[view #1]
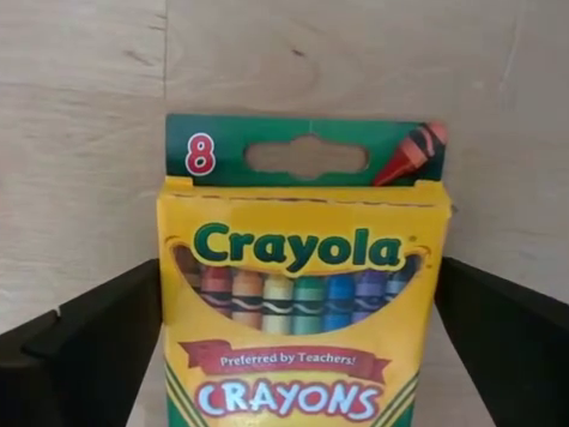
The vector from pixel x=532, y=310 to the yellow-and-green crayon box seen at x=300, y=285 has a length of forty-nine millimetres.
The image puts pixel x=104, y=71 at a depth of eighty-nine millimetres.
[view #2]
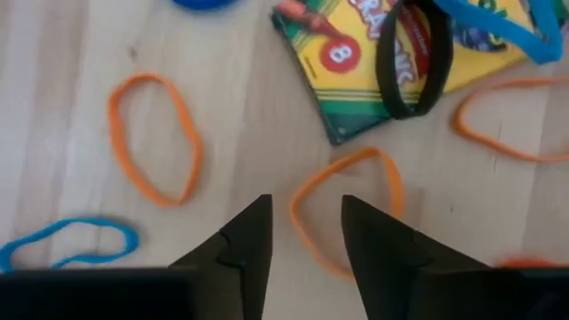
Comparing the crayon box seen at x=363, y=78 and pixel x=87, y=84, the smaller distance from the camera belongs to the crayon box seen at x=363, y=78.
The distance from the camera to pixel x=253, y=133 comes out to one hundred forty-five millimetres.
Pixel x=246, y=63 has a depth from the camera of one hundred forty-six millimetres.
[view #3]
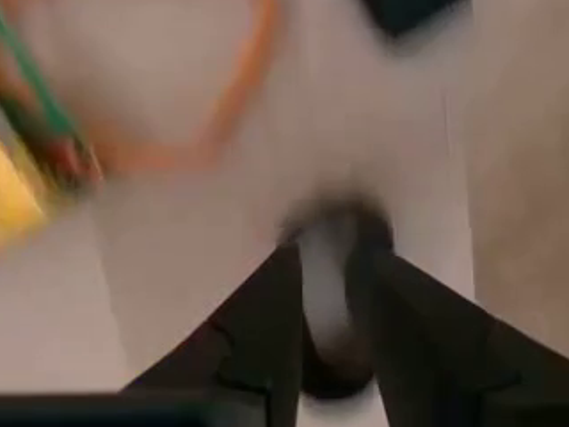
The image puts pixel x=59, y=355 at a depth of one hundred fifty-four millimetres.
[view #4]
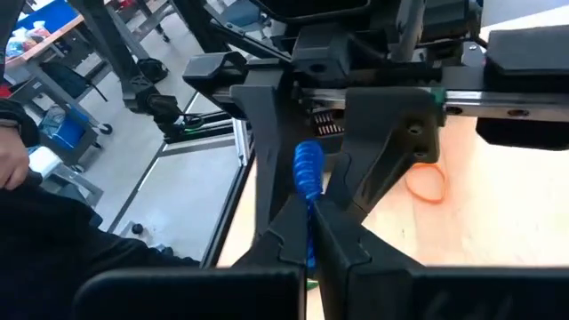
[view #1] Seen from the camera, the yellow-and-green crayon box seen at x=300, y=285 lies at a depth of ninety-seven millimetres.
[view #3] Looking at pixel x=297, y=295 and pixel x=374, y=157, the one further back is pixel x=374, y=157.
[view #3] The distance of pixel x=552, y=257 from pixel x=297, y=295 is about ninety-five millimetres.
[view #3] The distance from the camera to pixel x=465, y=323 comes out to seventy-five millimetres.
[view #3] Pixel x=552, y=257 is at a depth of one hundred fifty-one millimetres.
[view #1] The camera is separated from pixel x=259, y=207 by ninety-two millimetres.
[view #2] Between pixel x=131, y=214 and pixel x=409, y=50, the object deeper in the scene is pixel x=131, y=214.
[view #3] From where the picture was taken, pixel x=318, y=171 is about one hundred forty-two millimetres away.
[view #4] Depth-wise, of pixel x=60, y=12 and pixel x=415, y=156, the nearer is pixel x=415, y=156.
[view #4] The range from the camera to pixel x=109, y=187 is two thousand four hundred fifty-five millimetres.
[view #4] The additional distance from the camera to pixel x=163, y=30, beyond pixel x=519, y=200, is four thousand one hundred ninety-one millimetres.
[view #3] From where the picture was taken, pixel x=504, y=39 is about one hundred thirty-four millimetres away.
